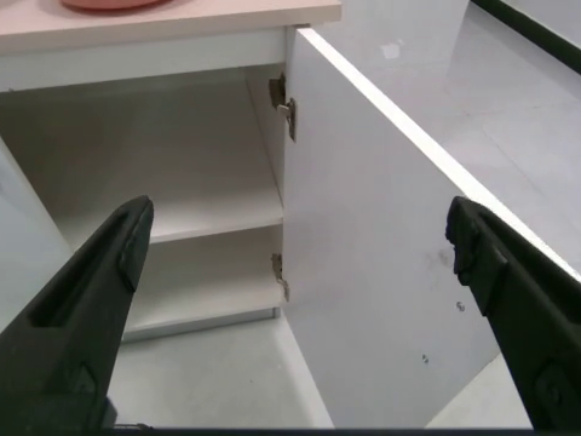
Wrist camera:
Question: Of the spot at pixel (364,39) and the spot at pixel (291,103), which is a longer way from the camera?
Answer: The spot at pixel (364,39)

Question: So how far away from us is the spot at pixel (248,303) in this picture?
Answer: ~88 cm

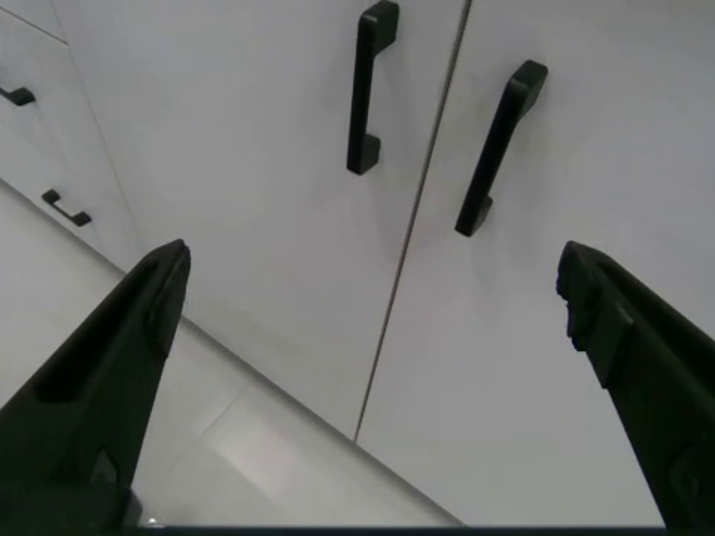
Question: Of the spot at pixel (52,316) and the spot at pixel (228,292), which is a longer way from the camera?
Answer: The spot at pixel (52,316)

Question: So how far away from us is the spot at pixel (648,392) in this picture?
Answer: ~9 cm

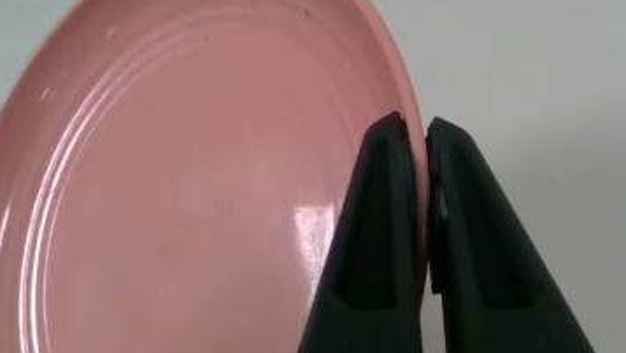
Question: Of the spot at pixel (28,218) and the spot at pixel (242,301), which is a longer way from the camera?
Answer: The spot at pixel (28,218)

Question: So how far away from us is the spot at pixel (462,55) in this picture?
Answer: ~34 cm

